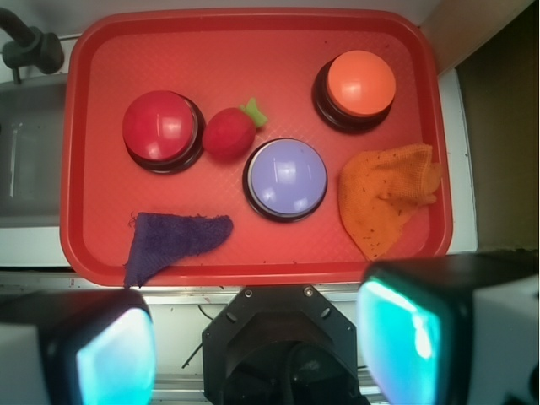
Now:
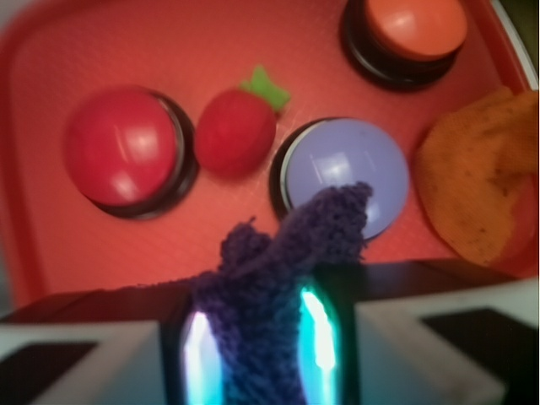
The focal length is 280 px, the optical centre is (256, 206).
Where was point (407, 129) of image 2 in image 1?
[342, 157]
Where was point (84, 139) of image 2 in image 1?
[138, 117]
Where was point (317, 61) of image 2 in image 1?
[293, 101]
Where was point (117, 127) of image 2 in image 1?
[158, 115]
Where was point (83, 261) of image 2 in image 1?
[113, 193]
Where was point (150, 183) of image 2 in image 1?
[170, 152]
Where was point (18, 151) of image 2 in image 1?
[88, 113]
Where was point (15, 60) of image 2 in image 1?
[98, 52]
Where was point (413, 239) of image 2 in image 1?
[328, 228]
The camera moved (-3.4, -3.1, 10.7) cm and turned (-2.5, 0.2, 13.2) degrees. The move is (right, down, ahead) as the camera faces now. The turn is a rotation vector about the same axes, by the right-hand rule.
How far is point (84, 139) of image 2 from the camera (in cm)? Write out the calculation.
Match in image 1: (138, 117)
Lens distortion: too large to triangulate
Depth ≈ 16.2 cm
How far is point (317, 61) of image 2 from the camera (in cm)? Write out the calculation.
Match in image 1: (293, 101)
Lens distortion: small
Without the rotation = (293, 101) rotated by (2.5, -0.2, -13.2) degrees = (266, 81)
Parallax in x = 266 - 317 = -51 px
Pixels from centre = 266 - 256 = 10 px
Depth = (focal length * move right - pixels from centre * move ahead) / parallax = (280 * (-3.4) - 10 * 10.7) / (-51) = (-952 - 107) / (-51) = -1059 / (-51) = 20.8 cm
